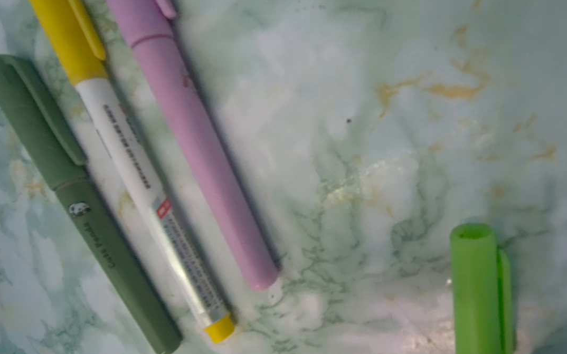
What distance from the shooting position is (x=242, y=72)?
116 mm

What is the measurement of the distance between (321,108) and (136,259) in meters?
0.123

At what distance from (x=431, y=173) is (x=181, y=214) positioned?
0.337ft

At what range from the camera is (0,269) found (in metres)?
0.296

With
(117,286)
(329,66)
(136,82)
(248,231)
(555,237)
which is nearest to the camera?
(555,237)

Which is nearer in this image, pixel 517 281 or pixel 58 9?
pixel 517 281

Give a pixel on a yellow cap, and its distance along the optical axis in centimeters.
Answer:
(63, 22), 15.0 centimeters

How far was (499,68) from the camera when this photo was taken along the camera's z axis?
0.067m

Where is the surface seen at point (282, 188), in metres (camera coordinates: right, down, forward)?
(0.001, 0.003, 0.117)

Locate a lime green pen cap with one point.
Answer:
(478, 313)

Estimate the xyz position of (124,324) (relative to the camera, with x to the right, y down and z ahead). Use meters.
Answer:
(-0.075, 0.071, 0.213)

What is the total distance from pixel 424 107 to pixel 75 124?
0.508 feet

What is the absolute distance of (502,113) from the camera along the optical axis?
0.068m

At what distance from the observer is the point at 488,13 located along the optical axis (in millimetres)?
66

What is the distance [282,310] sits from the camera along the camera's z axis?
13.3 cm

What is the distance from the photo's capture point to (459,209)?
80mm

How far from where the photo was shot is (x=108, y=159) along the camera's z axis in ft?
0.578

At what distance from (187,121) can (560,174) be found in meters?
0.105

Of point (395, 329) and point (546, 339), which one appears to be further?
point (395, 329)
